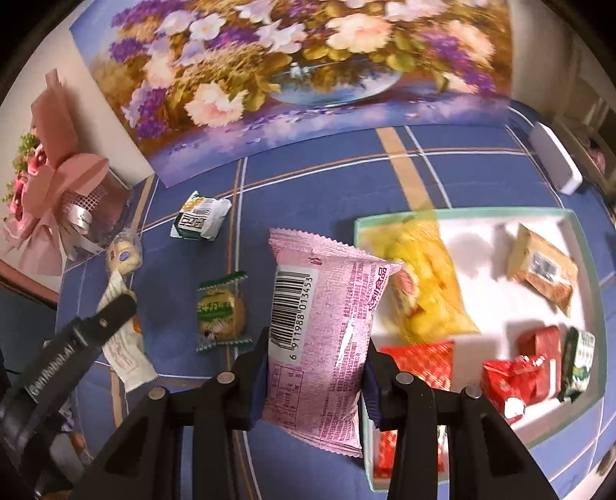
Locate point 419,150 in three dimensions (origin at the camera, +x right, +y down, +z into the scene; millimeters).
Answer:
(138, -153, 251)

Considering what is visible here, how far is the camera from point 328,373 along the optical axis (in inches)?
3.42

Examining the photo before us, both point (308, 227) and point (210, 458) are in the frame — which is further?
point (308, 227)

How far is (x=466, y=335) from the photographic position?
16.9cm

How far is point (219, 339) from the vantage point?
206 mm

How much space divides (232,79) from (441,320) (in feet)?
1.106

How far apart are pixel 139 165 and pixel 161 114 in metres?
0.196

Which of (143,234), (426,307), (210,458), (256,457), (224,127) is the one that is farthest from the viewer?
(143,234)

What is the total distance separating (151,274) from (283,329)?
29.0cm

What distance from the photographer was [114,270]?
0.260 meters

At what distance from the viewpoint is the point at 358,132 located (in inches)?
11.19

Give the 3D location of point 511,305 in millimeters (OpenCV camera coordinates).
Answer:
(191, 34, 165)

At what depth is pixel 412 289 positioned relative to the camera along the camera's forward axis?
0.155 meters

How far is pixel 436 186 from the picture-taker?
9.00 inches

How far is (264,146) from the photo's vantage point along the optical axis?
0.302 metres

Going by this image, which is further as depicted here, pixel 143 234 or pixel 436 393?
pixel 143 234

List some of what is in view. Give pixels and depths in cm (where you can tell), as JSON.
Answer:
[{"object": "yellow bag", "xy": [423, 277], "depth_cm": 15.4}, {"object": "pink snack packet", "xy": [323, 339], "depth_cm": 8.7}, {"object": "round green-wrapped cake", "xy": [221, 312], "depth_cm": 21.0}, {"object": "white box", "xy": [500, 239], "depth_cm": 18.8}, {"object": "tan packet", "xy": [543, 269]}]

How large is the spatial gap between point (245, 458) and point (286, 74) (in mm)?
427
